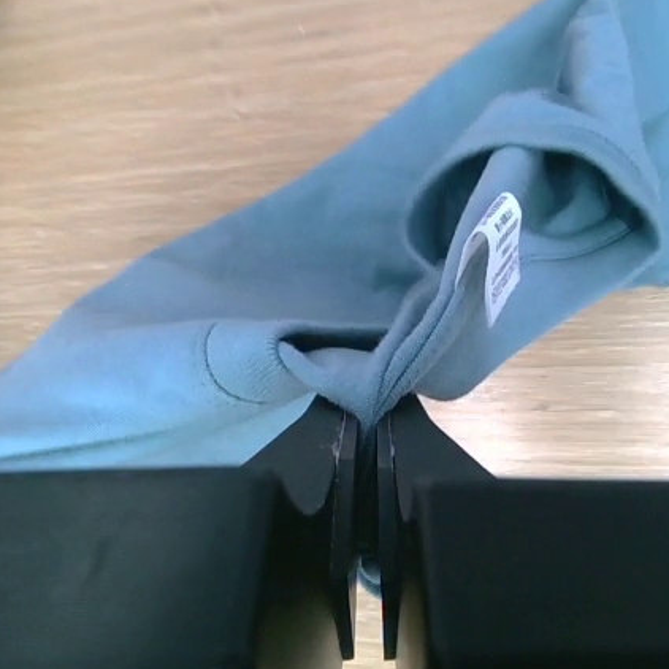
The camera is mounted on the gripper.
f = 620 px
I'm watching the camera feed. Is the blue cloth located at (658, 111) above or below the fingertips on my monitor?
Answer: Above.
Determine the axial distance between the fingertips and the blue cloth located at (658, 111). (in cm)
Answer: 24.8 centimetres.
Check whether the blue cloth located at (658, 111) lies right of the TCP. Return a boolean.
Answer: True
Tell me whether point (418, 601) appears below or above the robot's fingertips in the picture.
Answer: Below.
